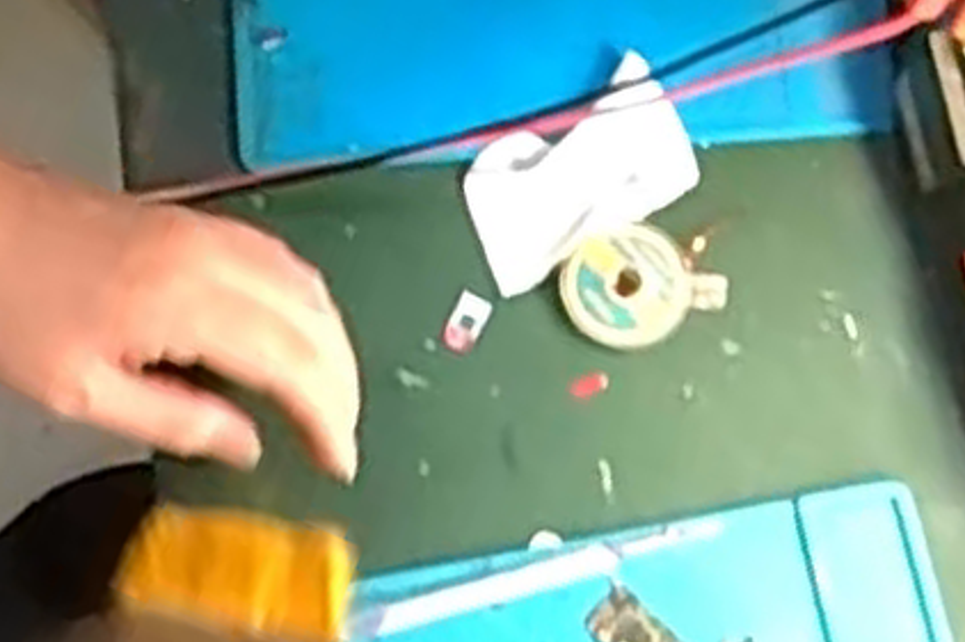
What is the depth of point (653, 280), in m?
0.590
